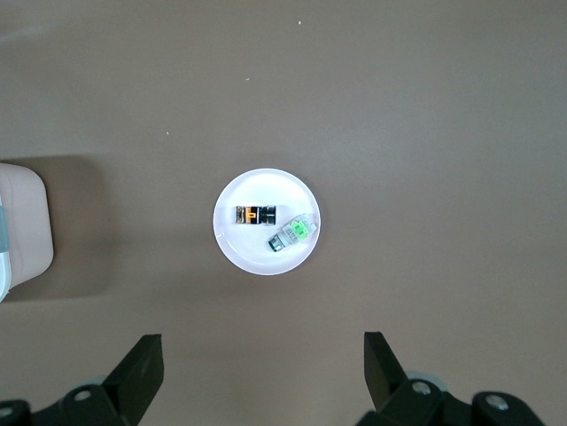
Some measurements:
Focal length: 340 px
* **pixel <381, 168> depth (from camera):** 59.3 cm
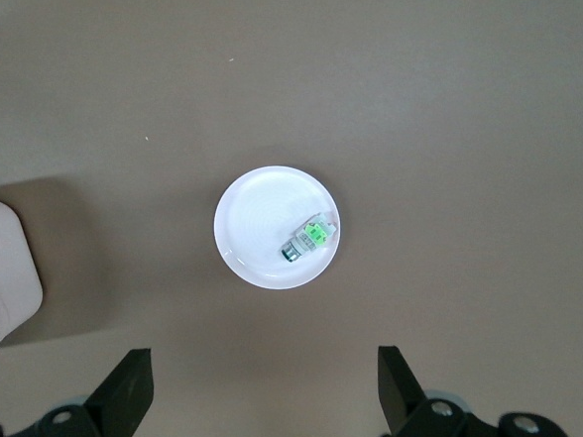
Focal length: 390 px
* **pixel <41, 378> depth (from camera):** 64.4 cm
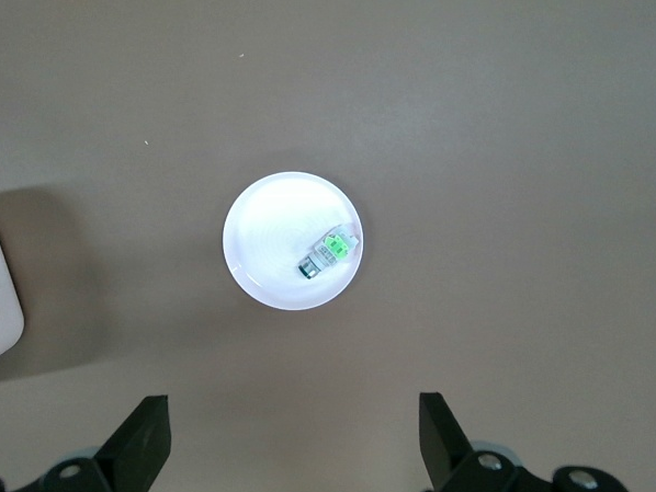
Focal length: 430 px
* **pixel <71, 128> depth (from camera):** 54.6 cm
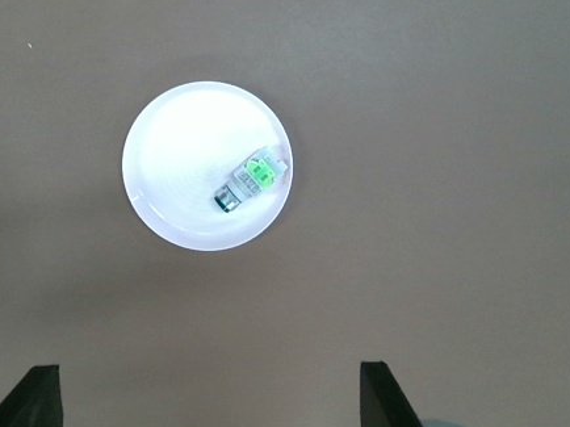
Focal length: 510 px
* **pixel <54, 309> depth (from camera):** 57.6 cm
